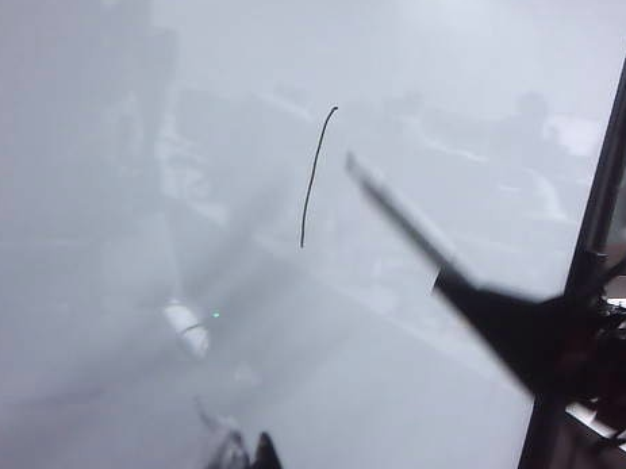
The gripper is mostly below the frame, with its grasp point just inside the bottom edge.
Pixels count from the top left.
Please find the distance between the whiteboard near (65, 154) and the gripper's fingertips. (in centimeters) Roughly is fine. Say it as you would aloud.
twenty-seven centimetres
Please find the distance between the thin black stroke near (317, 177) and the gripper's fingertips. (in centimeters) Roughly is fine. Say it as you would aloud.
thirty-four centimetres
